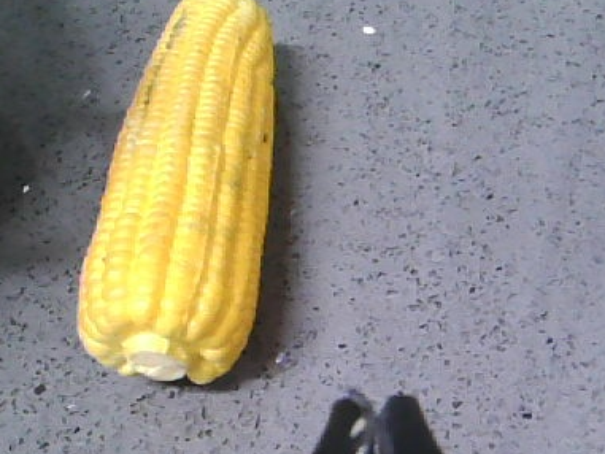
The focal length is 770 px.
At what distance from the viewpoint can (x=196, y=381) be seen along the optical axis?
0.757 ft

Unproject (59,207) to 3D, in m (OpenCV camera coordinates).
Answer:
(-0.089, -0.007, 0.297)

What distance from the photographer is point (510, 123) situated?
29.7 centimetres

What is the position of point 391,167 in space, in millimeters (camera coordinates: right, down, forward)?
(33, -22, 290)

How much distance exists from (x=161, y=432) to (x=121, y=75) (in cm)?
16.5

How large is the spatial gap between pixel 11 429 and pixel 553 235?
184mm

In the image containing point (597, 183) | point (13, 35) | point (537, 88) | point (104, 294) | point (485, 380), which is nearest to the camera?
point (104, 294)

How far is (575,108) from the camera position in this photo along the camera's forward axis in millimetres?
298

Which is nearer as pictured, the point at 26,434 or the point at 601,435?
the point at 601,435

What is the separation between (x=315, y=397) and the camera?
237mm

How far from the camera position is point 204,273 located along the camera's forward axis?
217mm

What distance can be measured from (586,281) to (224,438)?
0.415 ft

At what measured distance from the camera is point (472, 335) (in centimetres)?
24.3

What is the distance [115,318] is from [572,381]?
0.441 ft

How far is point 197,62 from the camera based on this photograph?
26.6 cm

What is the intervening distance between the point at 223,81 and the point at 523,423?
0.14 m

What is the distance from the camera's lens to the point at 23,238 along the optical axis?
0.950 ft

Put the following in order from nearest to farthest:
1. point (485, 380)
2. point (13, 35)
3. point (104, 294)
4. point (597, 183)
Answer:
point (104, 294) → point (485, 380) → point (597, 183) → point (13, 35)

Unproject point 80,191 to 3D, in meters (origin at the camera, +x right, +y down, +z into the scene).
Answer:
(-0.082, -0.013, 0.301)

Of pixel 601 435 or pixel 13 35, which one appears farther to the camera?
pixel 13 35

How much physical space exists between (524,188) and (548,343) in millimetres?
64

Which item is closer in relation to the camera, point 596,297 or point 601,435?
point 601,435

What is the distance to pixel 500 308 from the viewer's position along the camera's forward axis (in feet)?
0.81
